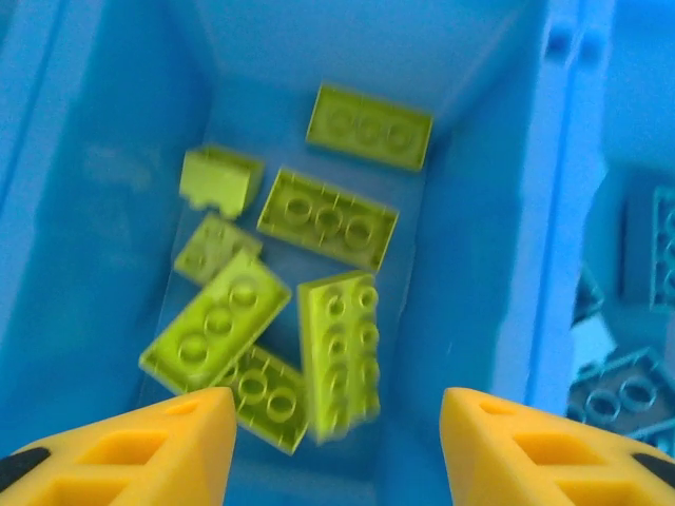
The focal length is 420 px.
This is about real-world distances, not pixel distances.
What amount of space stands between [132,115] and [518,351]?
14.9cm

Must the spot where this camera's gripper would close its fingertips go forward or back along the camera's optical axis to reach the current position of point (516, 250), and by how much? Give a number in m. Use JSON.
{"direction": "forward", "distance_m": 0.026}

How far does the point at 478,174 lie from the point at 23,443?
0.582 ft

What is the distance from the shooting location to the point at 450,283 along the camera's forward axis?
16.4 cm

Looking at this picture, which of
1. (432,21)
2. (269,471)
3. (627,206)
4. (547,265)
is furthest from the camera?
(627,206)

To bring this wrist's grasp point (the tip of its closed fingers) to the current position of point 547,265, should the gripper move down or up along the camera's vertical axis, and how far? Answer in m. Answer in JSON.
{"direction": "up", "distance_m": 0.031}

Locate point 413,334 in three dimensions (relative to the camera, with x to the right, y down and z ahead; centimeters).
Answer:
(3.8, 3.8, 19.6)

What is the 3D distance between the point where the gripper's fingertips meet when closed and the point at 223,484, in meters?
0.028

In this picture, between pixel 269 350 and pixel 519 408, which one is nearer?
pixel 519 408

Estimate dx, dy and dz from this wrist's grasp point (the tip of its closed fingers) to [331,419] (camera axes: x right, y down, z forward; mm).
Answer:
(-1, 32, 73)

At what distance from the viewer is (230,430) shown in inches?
3.56

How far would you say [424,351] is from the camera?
17.7cm

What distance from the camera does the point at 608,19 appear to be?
0.424ft

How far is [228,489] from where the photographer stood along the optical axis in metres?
0.198

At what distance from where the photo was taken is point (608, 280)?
23.4 cm

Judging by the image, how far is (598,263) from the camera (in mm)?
235

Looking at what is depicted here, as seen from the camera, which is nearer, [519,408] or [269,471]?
[519,408]

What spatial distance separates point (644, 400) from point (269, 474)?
0.185 metres

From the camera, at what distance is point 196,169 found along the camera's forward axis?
0.626 ft

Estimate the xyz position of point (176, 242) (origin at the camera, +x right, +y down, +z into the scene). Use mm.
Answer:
(-80, -6, 213)

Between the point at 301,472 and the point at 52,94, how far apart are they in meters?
0.195

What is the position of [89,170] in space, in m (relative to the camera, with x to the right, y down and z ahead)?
(-0.076, -0.026, 0.129)

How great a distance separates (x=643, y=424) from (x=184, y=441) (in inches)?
8.64

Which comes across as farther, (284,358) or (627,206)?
(627,206)

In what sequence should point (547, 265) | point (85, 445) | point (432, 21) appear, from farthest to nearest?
point (432, 21) > point (547, 265) > point (85, 445)

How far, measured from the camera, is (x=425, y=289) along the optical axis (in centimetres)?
19.5
